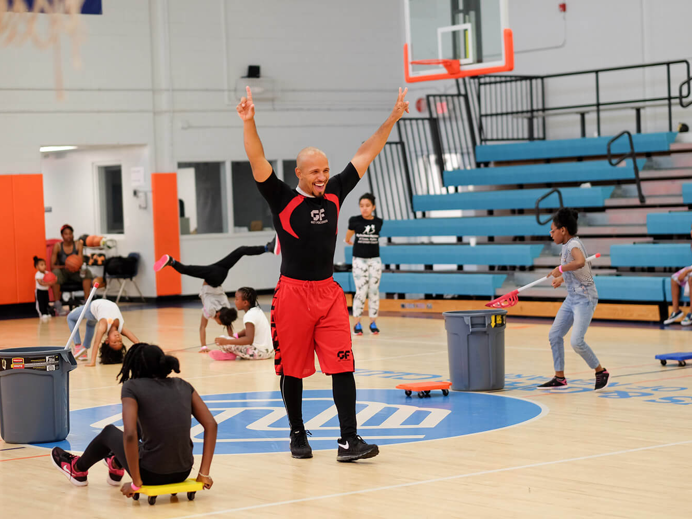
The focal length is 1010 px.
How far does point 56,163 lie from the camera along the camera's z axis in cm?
2200

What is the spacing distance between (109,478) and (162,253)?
1446 cm

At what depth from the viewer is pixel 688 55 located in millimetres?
17967

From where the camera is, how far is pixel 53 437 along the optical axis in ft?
24.2

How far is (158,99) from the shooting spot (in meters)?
20.1

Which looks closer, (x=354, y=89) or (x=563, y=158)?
(x=563, y=158)

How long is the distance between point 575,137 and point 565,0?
271cm

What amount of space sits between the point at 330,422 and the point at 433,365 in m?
3.23

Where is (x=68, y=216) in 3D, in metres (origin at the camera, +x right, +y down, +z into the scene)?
(-6.01, -0.94, 21.91)

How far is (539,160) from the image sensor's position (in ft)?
62.4

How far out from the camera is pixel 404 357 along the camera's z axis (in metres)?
11.7

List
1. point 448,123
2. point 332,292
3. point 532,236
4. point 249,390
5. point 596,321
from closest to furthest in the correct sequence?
point 332,292 < point 249,390 < point 596,321 < point 532,236 < point 448,123

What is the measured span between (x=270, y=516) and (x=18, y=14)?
15634 millimetres

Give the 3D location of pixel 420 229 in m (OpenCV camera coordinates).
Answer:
(1.35, -0.54, 18.27)

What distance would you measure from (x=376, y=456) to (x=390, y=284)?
11.0 m

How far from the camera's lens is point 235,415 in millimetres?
8266

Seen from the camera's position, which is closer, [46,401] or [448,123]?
[46,401]

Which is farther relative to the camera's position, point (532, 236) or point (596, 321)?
point (532, 236)

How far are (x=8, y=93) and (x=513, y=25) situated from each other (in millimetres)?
9922

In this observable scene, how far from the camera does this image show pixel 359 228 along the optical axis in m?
13.6

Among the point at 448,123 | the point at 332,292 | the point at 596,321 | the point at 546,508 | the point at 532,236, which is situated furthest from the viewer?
the point at 448,123

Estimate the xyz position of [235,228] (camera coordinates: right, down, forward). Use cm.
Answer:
(-230, -66, 2120)

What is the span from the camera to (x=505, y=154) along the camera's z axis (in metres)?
18.9
